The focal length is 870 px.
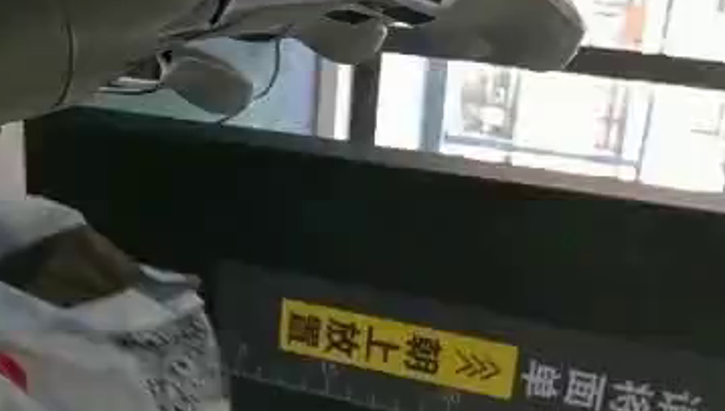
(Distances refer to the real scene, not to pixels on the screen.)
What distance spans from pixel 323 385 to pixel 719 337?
13.4 cm

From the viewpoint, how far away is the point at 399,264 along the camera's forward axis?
0.956ft

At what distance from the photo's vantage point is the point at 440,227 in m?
0.285

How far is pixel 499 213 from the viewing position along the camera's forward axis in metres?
0.278

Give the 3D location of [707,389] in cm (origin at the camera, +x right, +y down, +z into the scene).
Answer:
(10.8, 5.8, 26.7)

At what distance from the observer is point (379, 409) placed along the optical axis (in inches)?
11.96

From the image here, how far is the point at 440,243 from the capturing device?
0.286 m

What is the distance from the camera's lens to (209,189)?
0.307m

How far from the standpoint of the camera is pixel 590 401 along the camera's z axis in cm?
27.9

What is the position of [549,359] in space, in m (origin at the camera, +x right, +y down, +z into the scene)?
(0.061, 0.051, 0.281)

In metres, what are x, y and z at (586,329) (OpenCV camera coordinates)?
(0.072, 0.040, 0.276)

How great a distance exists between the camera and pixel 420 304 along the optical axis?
0.956ft

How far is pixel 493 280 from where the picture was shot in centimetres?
28.2

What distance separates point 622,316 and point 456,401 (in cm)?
6.4

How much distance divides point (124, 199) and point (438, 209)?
117 millimetres
